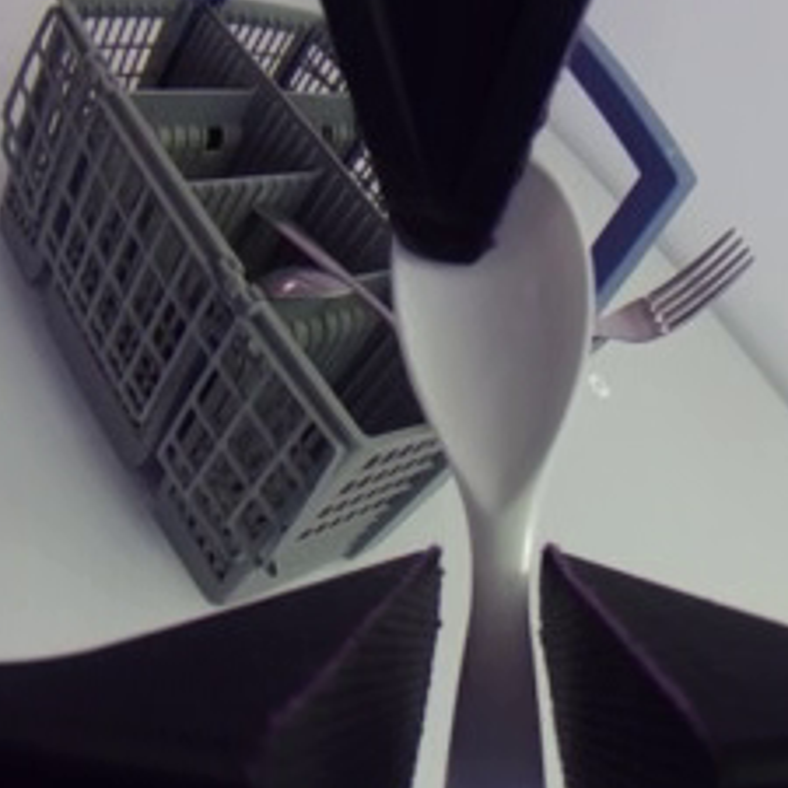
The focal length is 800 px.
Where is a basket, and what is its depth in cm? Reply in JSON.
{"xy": [176, 106], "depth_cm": 27.4}
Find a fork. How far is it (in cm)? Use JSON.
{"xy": [639, 323], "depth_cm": 31.5}
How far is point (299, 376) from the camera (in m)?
0.21
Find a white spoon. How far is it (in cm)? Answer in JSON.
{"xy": [499, 313], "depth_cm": 10.4}
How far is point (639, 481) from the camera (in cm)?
49.0
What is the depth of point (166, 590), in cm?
26.2
